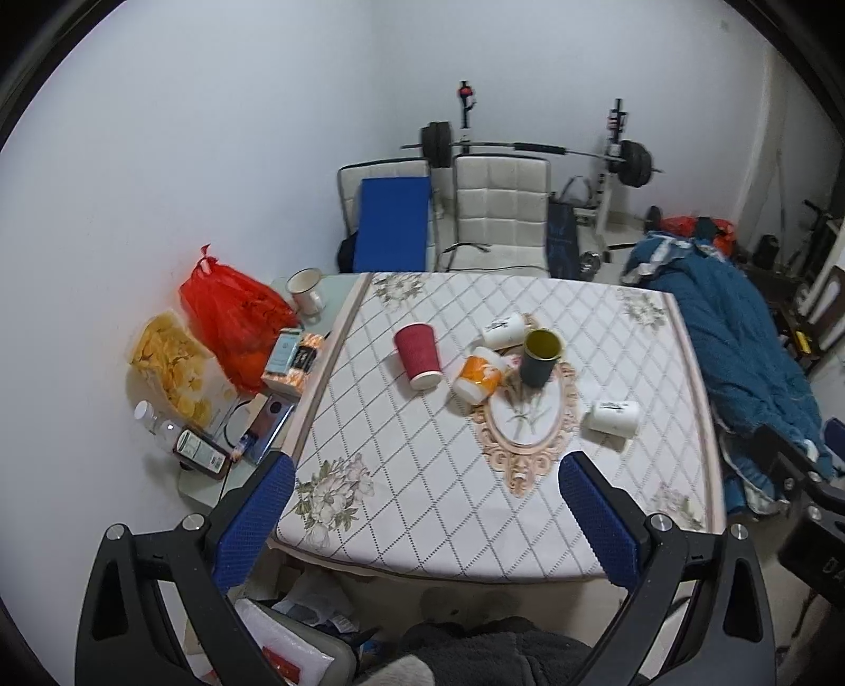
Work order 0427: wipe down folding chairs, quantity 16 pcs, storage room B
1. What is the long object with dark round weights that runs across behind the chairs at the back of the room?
It is a barbell resting on a rack.
2. Which is the far one, the item seen at <175, 370> or the white mug seen at <305, 289>?
I think the white mug.
3. What distance is the patterned tablecloth seen at <423, 475> from the camera at?
It's about 54.2 centimeters away.
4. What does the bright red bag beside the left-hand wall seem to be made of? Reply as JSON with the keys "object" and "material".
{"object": "red bag", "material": "thin plastic"}
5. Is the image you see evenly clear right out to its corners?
No, the corners are cut off by a dark, curved edge.
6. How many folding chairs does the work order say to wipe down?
16 pcs
7. How wide is the red paper cup seen at <419, 355> where the fingers would close on it?
I'd put it at 7.4 centimeters.
